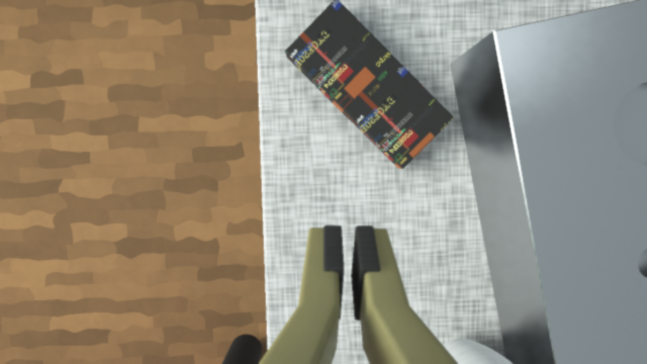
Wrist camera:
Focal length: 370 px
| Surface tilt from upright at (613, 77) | 90° |
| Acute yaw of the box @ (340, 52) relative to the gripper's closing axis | 44° |
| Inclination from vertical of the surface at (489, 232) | 0° |
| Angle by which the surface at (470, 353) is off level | 83° |
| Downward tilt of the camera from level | 87° |
